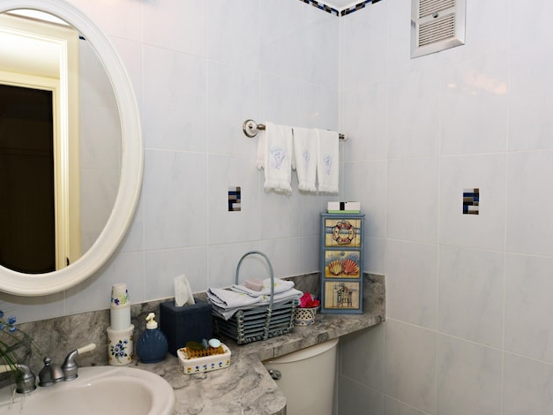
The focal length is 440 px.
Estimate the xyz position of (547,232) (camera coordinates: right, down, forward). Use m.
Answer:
(0.88, 0.08, 1.44)

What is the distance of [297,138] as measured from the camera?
188 cm

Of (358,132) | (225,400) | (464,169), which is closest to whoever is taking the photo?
(225,400)

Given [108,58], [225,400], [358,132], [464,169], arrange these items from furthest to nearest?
1. [358,132]
2. [464,169]
3. [108,58]
4. [225,400]

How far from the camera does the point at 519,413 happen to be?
1.53 meters

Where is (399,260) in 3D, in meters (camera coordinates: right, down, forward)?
(0.52, 0.23, 1.88)

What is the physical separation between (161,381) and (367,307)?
1.07 metres

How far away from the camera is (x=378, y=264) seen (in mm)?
1965

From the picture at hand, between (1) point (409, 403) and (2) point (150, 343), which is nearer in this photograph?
(2) point (150, 343)

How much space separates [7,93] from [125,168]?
367mm

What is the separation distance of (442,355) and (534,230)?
0.61 meters

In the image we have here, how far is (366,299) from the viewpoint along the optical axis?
2.01 m

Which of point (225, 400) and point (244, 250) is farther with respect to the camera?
point (244, 250)

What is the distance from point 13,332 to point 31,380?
0.17 meters

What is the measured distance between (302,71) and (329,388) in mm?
1341

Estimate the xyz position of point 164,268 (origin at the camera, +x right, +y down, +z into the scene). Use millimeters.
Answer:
(-389, 213, 1536)

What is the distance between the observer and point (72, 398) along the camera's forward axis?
119cm

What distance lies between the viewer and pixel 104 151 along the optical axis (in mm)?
1358

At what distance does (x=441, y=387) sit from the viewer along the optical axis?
1.75 meters

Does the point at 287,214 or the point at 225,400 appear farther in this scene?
the point at 287,214

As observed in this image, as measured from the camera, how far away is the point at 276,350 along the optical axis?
1.52 metres

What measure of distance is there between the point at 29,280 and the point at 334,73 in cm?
154

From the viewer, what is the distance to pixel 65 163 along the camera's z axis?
4.23ft
